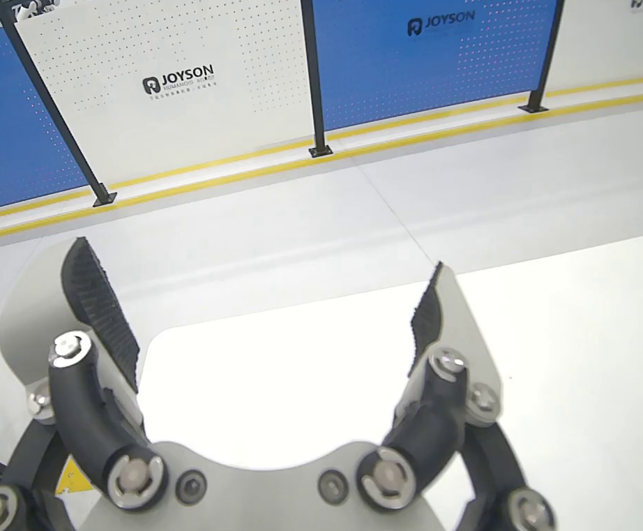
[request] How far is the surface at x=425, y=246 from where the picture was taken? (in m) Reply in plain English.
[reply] The scene depth at the surface at x=425, y=246 is 1.47 m.
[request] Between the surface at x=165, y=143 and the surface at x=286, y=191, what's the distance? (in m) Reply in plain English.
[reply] Measured in 3D, the distance from the surface at x=165, y=143 to the surface at x=286, y=191 is 0.83 m.
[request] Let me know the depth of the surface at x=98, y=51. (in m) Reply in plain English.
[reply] Seen from the camera, the surface at x=98, y=51 lies at a depth of 1.50 m.
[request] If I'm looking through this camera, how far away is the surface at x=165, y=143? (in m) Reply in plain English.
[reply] The camera is separated from the surface at x=165, y=143 by 1.91 m.
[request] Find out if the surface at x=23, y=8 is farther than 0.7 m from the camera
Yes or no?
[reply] yes
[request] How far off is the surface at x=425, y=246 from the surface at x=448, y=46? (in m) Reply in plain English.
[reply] Taking depth into account, the surface at x=448, y=46 and the surface at x=425, y=246 are 1.31 m apart.
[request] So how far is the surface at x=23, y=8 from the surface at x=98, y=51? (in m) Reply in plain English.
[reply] distance from the surface at x=23, y=8 to the surface at x=98, y=51 is roughly 0.38 m
